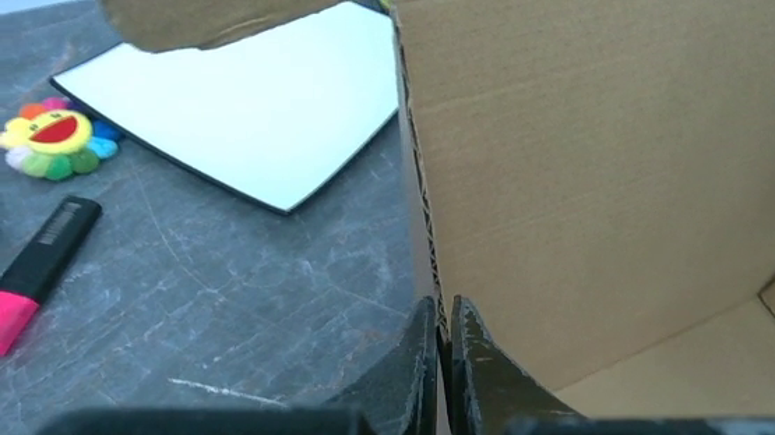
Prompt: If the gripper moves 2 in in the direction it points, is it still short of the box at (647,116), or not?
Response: Yes

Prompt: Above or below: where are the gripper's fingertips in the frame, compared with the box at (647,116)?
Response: Below

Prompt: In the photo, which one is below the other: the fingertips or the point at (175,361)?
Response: The point at (175,361)

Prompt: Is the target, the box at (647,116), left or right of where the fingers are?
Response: Right

